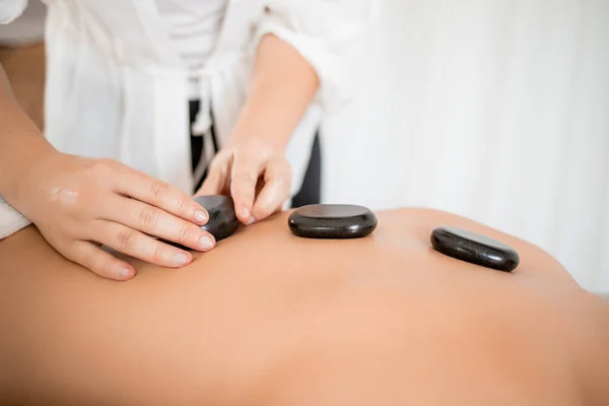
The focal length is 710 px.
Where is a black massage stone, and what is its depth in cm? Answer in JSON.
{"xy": [474, 249], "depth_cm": 57.4}
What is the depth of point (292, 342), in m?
0.492
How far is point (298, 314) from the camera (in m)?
0.510
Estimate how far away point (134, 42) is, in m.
0.837
